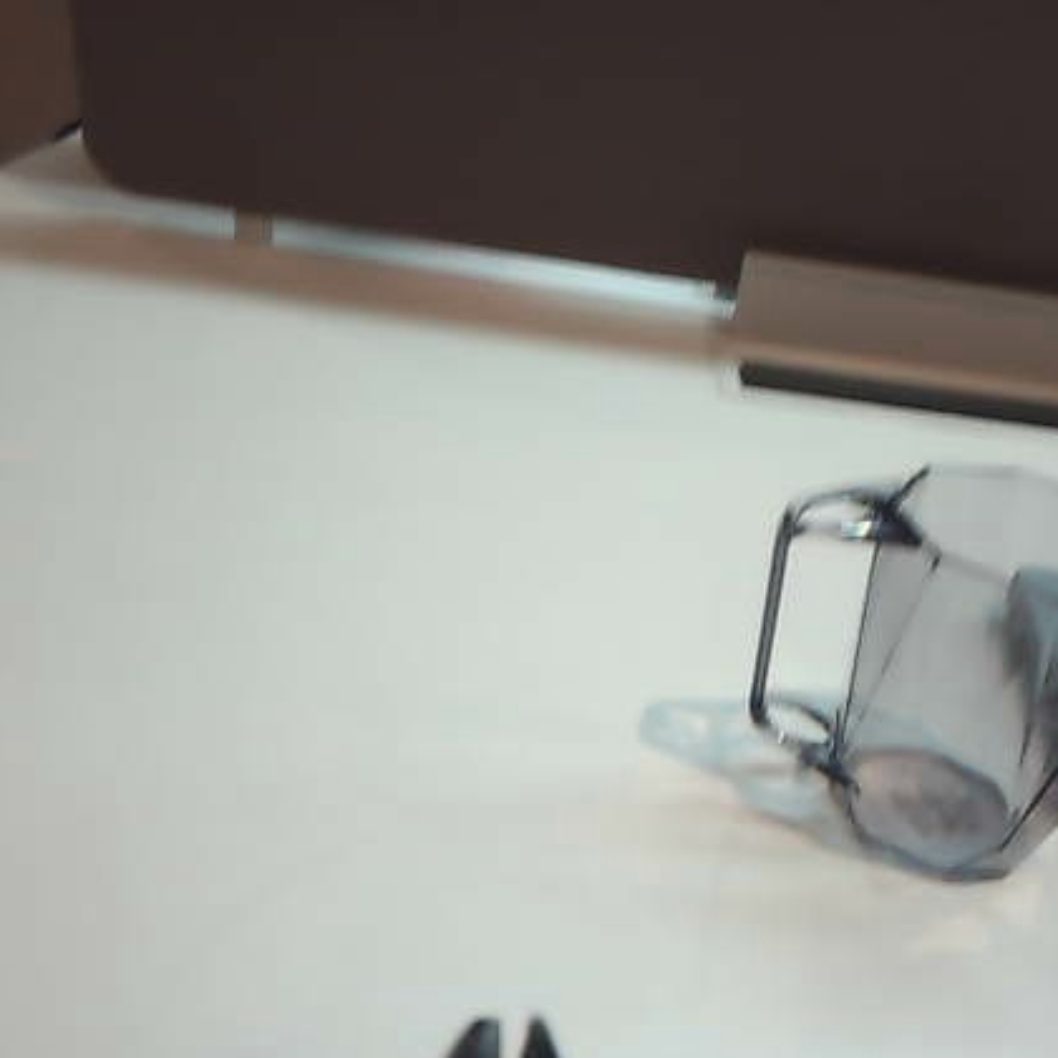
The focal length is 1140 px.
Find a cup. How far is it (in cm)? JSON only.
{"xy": [1021, 590], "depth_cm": 28.0}
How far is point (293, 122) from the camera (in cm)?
70.6
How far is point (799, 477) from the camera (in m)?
0.575
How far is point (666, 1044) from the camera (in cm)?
27.6
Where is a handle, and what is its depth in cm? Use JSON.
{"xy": [882, 525], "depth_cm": 31.3}
